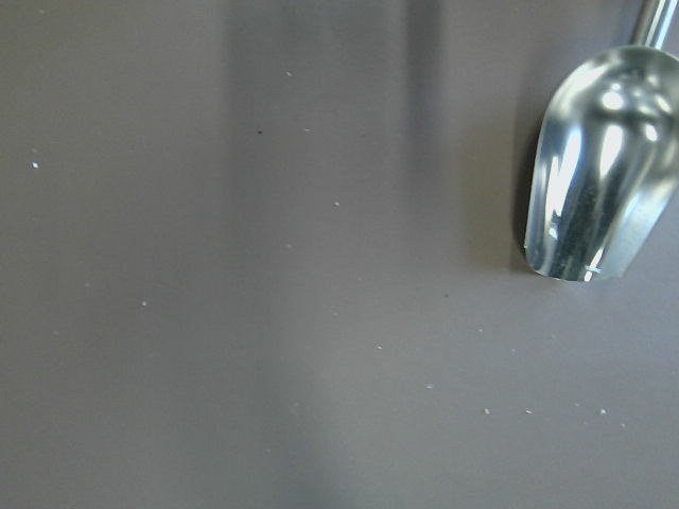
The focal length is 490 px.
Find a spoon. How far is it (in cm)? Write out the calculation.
Pixel: (607, 158)
Edges: (593, 278), (622, 46)
Size in the image = √((622 - 593)² + (278 - 46)²) = 234 px
Actual size ≈ 14.4 cm
Distance from the camera = focal length × actual size / size in the image = 490 × 14.4 / 234 = 30.2 cm
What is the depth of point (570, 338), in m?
0.33
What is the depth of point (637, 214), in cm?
31.4
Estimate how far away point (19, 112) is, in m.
0.32
